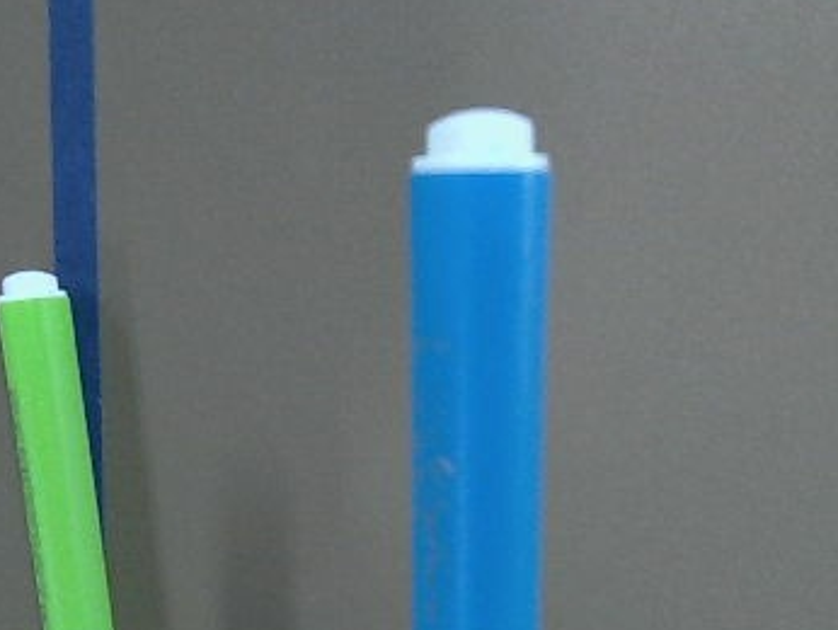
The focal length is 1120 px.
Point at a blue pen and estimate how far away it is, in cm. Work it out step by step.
Position in the image: (483, 178)
Edges: (415, 552), (538, 552)
Size in the image = 538 - 415 = 123 px
Physical size ≈ 1.3 cm
Distance = focal length · physical size / size in the image = 1120 · 1.3 / 123 = 11.8 cm
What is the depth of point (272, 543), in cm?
25.9
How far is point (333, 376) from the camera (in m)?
0.26
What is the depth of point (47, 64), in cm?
25.2
